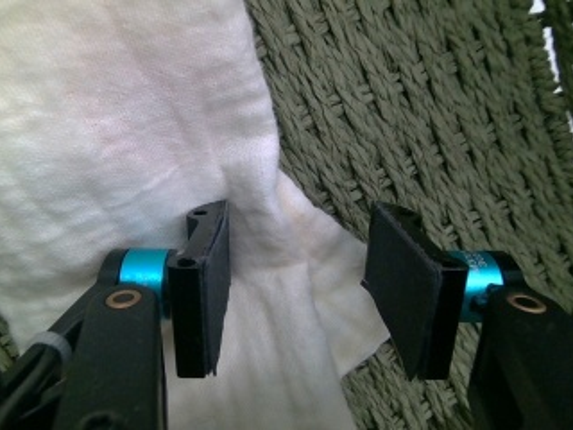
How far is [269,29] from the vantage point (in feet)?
0.348

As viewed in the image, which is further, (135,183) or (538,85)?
(538,85)

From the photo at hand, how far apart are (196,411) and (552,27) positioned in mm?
158

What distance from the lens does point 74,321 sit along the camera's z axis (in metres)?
0.066

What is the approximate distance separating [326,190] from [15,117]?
0.277 feet

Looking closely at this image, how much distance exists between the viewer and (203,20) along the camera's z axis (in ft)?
0.326

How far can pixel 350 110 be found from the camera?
0.115 meters

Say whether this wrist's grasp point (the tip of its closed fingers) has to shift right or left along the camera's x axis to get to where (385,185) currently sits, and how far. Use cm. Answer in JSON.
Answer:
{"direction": "right", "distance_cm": 2.8}

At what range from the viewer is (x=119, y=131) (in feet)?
0.325

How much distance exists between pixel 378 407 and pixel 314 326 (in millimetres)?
41

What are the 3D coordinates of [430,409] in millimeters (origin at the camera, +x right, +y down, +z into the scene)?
(49, 66, 135)

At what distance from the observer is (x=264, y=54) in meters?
0.106

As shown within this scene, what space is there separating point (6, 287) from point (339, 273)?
3.56 inches

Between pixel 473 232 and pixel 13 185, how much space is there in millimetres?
134

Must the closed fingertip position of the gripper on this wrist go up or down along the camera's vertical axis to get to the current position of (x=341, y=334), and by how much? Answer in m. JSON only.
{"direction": "down", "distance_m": 0.029}

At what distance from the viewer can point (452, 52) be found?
121 mm

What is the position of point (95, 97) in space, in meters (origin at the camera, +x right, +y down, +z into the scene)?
(-0.049, -0.030, 0.097)

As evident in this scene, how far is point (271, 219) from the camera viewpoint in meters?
0.104

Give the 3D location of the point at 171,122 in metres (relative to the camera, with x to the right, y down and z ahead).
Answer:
(-0.031, -0.025, 0.102)

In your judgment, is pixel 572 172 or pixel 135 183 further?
pixel 572 172

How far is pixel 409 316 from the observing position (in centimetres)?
7.8

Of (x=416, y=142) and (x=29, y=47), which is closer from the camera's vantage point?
(x=29, y=47)

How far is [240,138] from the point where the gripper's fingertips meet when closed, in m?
0.033

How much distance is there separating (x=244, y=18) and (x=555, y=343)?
9.8cm

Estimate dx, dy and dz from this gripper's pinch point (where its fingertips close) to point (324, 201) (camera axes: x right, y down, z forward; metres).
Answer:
(0.009, -0.011, 0.003)
